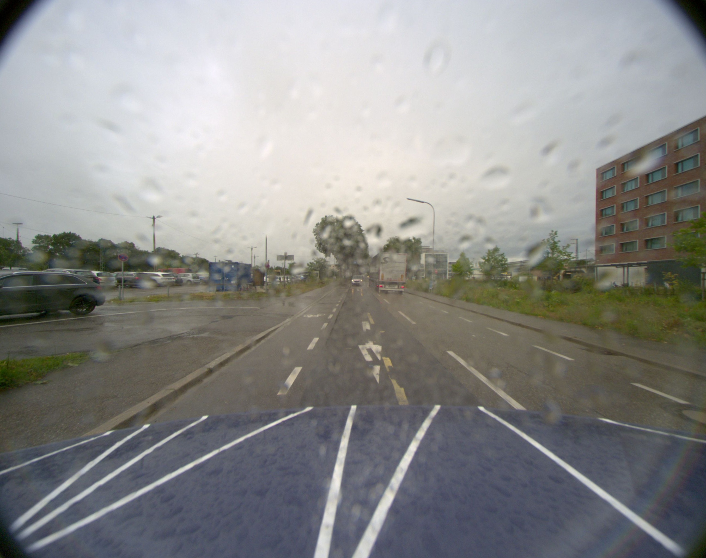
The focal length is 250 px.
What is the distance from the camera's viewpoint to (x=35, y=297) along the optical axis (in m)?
7.35

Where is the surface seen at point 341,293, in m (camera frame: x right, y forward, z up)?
(-1.19, 23.88, -1.15)

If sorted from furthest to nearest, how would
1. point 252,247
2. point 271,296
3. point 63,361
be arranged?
1. point 252,247
2. point 271,296
3. point 63,361

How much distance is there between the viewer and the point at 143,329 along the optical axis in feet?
24.2

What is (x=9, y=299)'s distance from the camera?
687 centimetres

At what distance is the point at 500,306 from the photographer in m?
13.1

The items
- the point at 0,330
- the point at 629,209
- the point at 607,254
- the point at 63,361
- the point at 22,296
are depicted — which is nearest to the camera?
the point at 63,361

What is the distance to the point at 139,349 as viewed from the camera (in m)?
5.46

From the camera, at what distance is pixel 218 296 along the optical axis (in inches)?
643

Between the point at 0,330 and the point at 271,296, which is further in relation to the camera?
the point at 271,296

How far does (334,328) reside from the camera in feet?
25.7

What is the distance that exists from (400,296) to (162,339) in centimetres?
1749

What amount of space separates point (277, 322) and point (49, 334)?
233 inches

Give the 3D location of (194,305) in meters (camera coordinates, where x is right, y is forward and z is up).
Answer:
(-8.13, 12.63, -1.20)

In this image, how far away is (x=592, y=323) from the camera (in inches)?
308

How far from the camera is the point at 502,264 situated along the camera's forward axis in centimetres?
2951

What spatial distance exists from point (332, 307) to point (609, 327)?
11.0 metres

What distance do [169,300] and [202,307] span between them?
381 cm

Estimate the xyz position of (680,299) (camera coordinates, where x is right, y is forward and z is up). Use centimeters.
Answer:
(1609, 1222, -86)

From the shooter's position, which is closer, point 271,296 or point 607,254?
point 271,296

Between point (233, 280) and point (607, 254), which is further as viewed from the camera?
point (607, 254)

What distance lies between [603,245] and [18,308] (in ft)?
201

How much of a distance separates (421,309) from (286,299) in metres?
9.81
